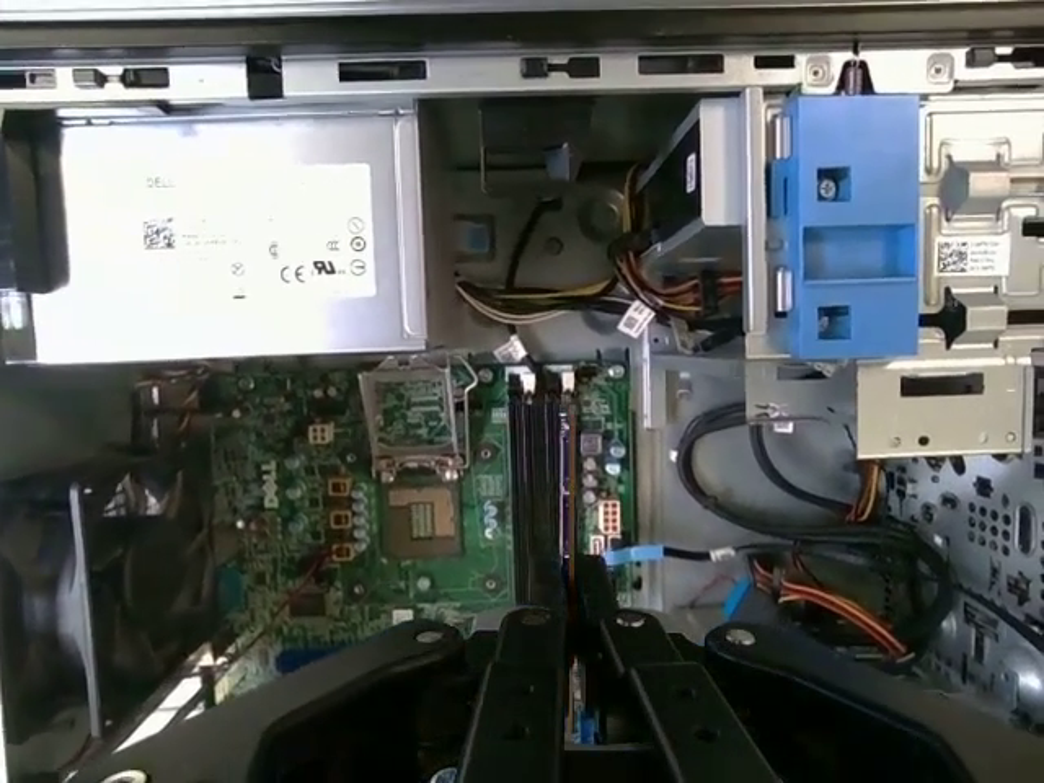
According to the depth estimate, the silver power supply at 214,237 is 0.208 m from the camera.
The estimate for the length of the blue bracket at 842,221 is 0.081 m.
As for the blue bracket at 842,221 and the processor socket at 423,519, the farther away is the processor socket.
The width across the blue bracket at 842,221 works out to 0.044 m.
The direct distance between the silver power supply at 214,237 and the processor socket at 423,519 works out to 0.198 m.
